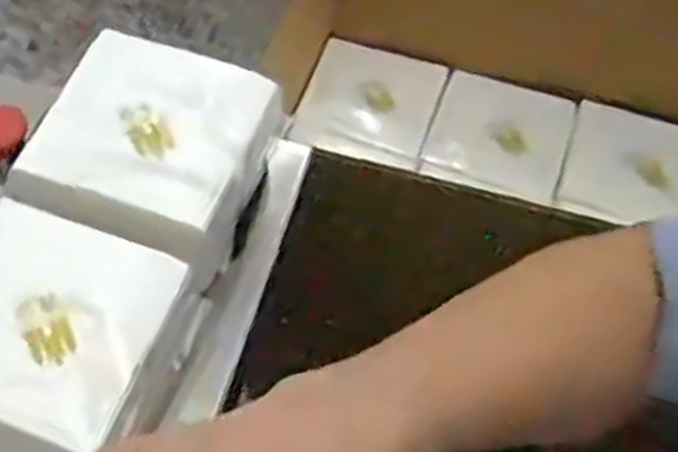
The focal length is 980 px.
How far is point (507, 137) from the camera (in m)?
0.874
